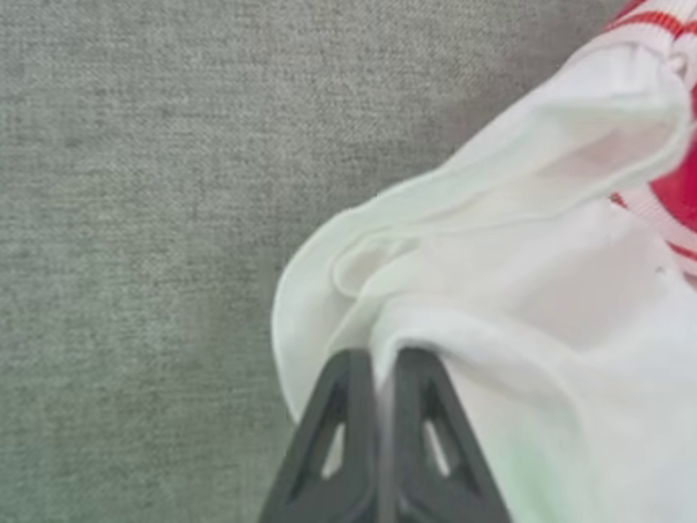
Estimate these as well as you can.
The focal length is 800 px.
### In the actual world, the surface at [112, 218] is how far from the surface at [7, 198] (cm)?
1.9 cm

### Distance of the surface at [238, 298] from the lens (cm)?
15.8 cm

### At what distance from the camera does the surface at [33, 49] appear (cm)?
16.4 cm

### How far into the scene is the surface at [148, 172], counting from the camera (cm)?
16.1 cm

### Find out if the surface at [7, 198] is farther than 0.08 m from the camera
yep

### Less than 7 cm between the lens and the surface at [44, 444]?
nope

